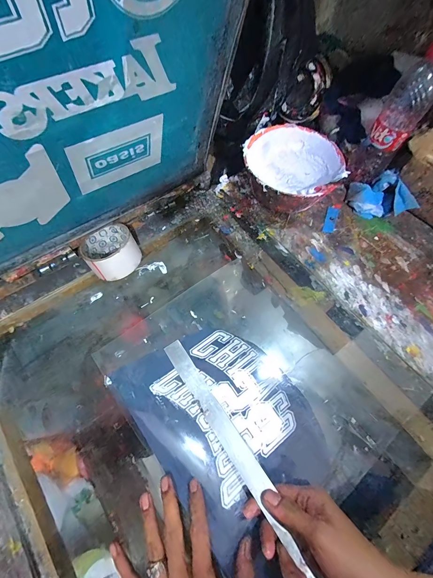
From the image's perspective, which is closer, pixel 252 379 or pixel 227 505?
pixel 227 505

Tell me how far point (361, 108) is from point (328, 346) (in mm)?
473

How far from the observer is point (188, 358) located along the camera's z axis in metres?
0.39

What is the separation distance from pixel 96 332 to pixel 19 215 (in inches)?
7.25

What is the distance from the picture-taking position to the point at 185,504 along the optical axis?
0.995 ft

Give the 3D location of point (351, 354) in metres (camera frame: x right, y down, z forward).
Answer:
(0.205, 0.098, 0.408)

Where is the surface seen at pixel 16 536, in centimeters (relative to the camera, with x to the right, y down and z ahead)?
(-22.2, 27.5, 30.0)

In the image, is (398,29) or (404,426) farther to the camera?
(398,29)

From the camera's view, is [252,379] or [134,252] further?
[134,252]

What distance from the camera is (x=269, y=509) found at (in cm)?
29.1

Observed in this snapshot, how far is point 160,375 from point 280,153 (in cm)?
47.2

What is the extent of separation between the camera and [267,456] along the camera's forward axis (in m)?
0.34

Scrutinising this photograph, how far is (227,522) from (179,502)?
5.8 centimetres

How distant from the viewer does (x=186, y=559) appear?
27.1cm

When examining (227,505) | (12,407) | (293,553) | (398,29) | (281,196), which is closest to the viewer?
(293,553)

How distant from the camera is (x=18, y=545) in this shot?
0.30 m

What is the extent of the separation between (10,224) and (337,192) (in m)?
0.56

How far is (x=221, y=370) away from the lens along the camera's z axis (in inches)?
15.17

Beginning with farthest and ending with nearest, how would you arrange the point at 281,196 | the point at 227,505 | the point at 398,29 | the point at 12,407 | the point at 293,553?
the point at 398,29
the point at 281,196
the point at 12,407
the point at 227,505
the point at 293,553

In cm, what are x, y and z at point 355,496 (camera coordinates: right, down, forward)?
(16.9, 25.2, 32.8)

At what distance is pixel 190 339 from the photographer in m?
0.40

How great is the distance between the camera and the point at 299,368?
0.39 metres
